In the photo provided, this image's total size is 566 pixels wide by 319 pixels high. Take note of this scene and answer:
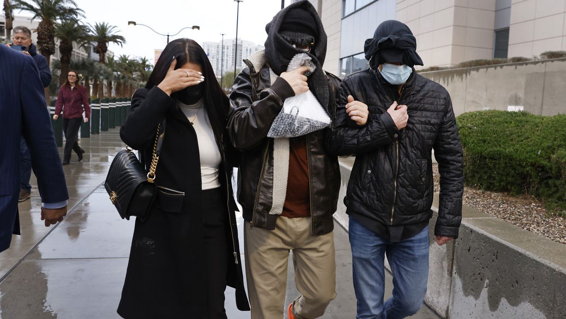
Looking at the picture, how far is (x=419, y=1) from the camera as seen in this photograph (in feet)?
56.3

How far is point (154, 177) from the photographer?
259 centimetres

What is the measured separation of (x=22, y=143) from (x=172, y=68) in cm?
469

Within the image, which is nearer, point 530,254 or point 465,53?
point 530,254

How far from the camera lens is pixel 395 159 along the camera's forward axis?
2678 millimetres

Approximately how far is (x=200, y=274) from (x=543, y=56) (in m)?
10.3

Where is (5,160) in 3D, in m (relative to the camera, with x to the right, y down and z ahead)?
(-1.31, 0.00, 2.32)

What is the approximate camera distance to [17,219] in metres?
2.59

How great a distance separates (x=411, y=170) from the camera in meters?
2.66

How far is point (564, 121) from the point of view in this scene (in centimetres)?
488

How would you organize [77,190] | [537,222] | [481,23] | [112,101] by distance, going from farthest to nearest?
[112,101]
[481,23]
[77,190]
[537,222]

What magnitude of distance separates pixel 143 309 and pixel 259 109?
4.13 ft

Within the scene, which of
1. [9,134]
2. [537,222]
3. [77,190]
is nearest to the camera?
[9,134]

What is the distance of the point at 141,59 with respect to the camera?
252 ft

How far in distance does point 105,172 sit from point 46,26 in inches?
1188

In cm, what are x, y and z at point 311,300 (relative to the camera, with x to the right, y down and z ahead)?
(17, 85, 296)

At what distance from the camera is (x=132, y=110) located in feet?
8.55

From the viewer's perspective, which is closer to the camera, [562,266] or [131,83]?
[562,266]

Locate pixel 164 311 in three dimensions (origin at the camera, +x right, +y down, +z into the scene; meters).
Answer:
(-0.65, 0.83, 2.69)

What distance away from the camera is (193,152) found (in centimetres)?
266

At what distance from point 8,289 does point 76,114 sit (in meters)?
7.35

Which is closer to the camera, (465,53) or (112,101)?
(465,53)

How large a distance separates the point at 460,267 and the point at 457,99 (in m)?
8.15
